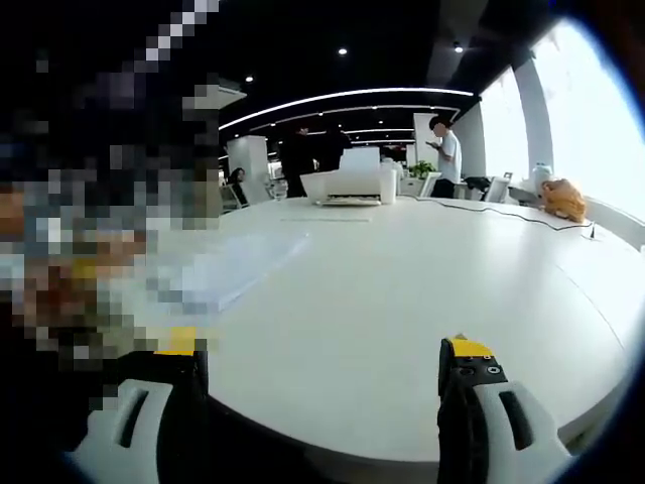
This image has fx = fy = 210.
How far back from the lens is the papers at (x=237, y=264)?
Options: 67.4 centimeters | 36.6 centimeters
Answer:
36.6 centimeters
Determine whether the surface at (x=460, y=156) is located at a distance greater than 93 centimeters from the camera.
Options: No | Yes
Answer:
Yes
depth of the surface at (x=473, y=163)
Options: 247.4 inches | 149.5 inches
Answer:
149.5 inches
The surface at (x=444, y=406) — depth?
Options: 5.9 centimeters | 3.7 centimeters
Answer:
5.9 centimeters
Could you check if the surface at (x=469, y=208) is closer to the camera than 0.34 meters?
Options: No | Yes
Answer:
No
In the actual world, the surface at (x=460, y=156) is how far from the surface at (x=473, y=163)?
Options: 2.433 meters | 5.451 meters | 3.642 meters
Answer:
2.433 meters
